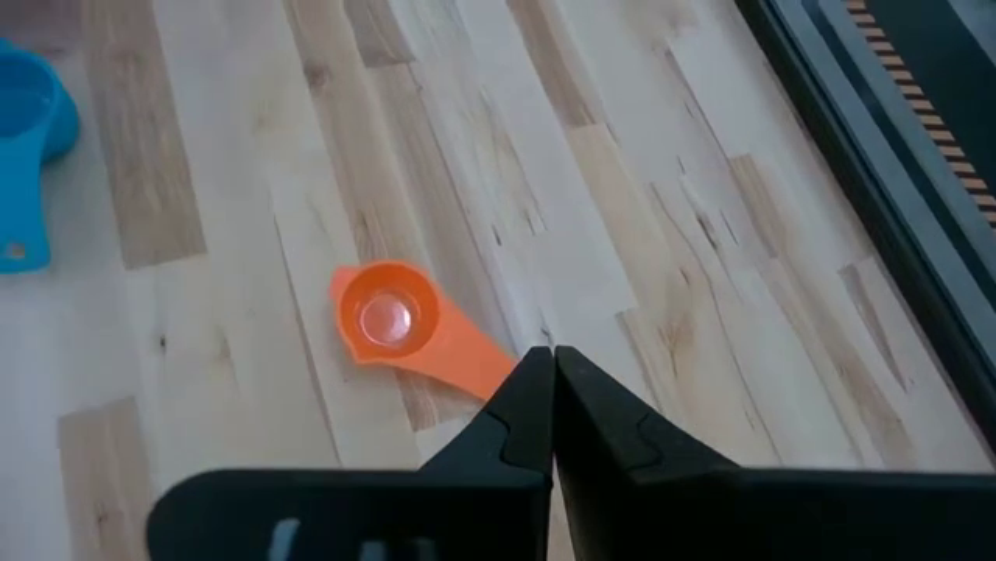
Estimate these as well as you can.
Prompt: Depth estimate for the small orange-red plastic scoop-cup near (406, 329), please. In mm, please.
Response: 313 mm

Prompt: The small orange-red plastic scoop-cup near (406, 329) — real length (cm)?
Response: 10.2 cm

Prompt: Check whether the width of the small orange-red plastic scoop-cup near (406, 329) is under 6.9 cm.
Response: yes

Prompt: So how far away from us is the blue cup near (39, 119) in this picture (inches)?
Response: 12.3 in

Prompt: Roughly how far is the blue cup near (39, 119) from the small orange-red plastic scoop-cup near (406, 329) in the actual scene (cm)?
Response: 26.7 cm

